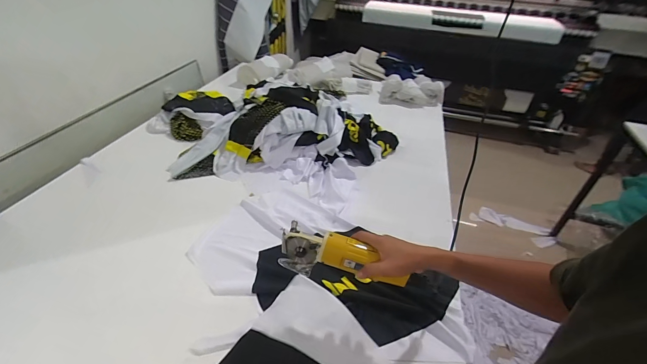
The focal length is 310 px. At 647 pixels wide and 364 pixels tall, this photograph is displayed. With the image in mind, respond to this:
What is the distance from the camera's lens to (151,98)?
1495 millimetres

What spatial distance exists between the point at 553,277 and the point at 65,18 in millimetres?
2041

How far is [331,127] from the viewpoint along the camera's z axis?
3.660 ft

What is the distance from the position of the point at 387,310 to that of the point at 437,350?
0.120m

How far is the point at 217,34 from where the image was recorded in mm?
1981

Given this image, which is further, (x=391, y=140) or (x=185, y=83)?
(x=185, y=83)

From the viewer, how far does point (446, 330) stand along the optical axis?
65.6 centimetres

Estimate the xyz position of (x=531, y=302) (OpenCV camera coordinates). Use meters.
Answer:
(0.311, 0.181, 0.472)

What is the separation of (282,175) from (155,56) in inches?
49.25

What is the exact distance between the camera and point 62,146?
1.152 m

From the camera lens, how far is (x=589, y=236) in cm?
208.0

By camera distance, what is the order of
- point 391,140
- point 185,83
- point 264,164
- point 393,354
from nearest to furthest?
point 393,354
point 264,164
point 391,140
point 185,83

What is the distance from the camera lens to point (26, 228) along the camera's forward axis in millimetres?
861

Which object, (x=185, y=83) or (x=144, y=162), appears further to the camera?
(x=185, y=83)

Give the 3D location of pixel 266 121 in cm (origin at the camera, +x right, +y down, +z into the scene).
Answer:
(-19.8, -20.9, 108.3)

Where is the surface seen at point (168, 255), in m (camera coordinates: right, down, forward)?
(-0.394, 0.186, 0.800)

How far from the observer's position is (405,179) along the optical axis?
1.198 metres

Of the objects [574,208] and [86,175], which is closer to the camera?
[86,175]

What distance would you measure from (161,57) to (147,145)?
0.838m

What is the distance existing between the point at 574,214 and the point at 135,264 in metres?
2.574

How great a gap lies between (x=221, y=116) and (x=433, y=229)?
89.4 cm

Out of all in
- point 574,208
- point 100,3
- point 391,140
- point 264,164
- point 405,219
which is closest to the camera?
point 405,219

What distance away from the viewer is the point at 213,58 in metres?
1.978
